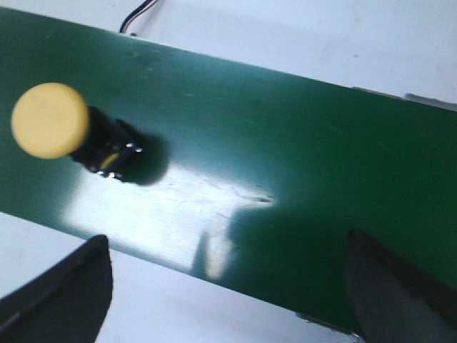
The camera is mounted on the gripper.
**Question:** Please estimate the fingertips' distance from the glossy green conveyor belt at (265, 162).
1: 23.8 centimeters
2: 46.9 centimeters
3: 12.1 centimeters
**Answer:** 3: 12.1 centimeters

